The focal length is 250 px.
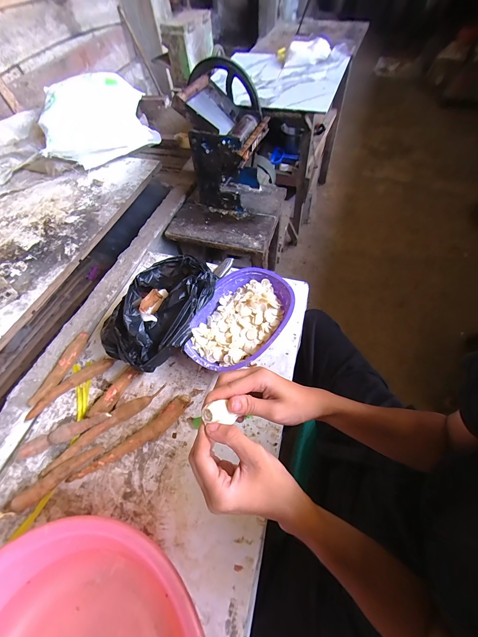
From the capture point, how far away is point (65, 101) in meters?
1.019

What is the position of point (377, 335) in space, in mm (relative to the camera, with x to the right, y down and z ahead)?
(722, 88, 1318)

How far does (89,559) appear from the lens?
1.379 ft

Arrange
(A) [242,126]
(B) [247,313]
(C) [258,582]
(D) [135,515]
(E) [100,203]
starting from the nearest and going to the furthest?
1. (C) [258,582]
2. (D) [135,515]
3. (B) [247,313]
4. (A) [242,126]
5. (E) [100,203]

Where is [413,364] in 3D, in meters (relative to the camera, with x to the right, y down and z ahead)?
(0.844, 0.225, 1.219)

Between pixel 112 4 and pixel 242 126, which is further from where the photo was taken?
pixel 112 4

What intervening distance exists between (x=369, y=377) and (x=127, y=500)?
0.555 meters

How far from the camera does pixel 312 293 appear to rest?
56.34 inches

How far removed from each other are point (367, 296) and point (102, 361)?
54.53 inches

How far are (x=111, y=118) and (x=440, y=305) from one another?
78.29 inches

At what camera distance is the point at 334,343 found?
655 millimetres

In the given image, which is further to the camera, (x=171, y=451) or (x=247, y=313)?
(x=247, y=313)

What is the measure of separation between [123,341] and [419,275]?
1687 mm

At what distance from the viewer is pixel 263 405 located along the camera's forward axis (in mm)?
298

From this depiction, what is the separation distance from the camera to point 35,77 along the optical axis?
1.340 metres

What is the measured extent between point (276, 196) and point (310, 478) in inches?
35.49

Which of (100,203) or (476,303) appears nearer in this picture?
(100,203)

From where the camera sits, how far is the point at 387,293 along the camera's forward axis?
147.9cm

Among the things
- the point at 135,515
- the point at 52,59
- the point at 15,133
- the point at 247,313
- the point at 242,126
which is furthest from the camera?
the point at 52,59

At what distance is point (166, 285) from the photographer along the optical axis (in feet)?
2.267

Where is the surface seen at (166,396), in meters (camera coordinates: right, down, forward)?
(-0.171, 0.183, 0.593)

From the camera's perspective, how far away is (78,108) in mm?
1038

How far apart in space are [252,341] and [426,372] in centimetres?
105.1
